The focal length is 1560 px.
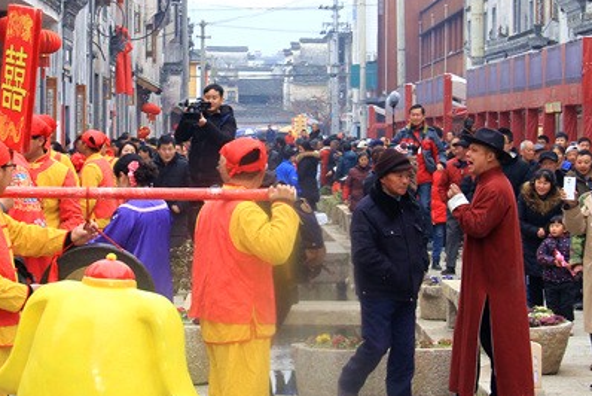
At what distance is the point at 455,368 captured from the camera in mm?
10690

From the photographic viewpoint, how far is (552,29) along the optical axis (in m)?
42.3

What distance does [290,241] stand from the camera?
7.25 metres

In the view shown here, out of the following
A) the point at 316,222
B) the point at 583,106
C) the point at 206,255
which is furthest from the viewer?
the point at 583,106

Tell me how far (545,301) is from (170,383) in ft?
32.7

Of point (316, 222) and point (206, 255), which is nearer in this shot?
point (206, 255)

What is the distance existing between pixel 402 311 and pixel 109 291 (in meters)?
5.24

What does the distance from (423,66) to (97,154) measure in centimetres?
5615

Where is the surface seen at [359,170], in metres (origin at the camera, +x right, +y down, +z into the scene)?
(0.90, -0.39, 22.20)

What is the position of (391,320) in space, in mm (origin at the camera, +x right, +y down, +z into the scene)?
(623, 796, 10179)

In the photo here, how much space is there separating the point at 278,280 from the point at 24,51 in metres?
2.63

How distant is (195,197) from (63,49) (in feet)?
84.2

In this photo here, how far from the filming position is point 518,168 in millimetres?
15182

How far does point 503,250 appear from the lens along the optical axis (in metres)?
10.3

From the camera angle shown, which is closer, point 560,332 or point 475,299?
point 475,299

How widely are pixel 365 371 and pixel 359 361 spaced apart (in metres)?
0.08

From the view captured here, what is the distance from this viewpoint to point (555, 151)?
58.5 feet

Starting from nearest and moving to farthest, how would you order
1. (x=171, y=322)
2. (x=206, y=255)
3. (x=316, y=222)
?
(x=171, y=322), (x=206, y=255), (x=316, y=222)

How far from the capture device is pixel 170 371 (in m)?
5.13

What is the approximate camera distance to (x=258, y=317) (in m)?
7.37

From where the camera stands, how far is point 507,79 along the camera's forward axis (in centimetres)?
3039

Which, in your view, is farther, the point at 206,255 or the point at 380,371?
the point at 380,371

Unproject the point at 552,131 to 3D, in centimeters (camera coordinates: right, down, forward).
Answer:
(439, -114, 2669)
